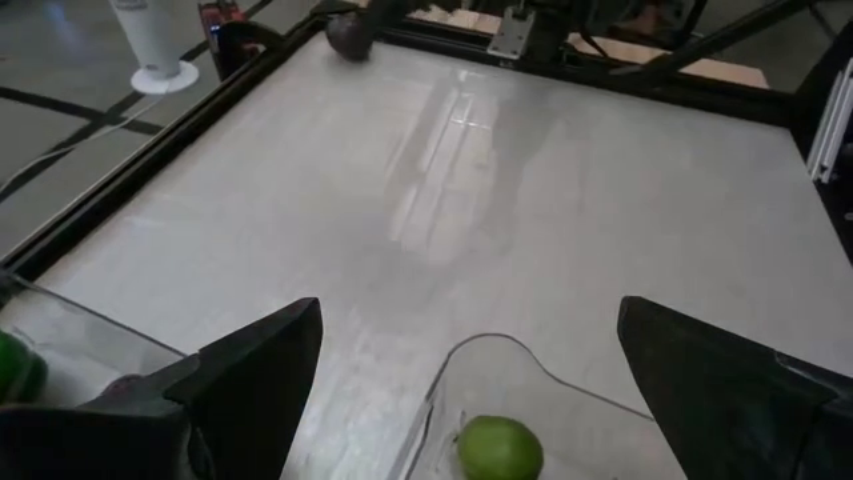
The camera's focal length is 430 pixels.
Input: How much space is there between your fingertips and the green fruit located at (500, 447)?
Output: 7.0 inches.
